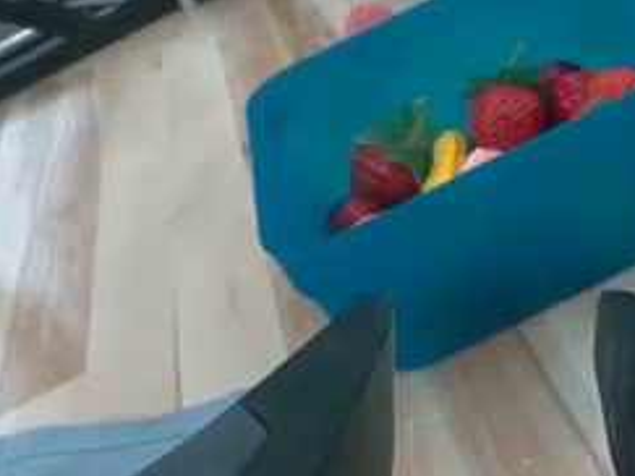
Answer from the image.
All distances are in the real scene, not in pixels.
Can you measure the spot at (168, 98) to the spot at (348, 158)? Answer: 0.249 metres.
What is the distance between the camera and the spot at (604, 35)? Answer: 0.348 metres.
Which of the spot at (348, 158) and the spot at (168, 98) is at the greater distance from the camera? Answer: The spot at (168, 98).
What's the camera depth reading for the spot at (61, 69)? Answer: 0.723 metres.
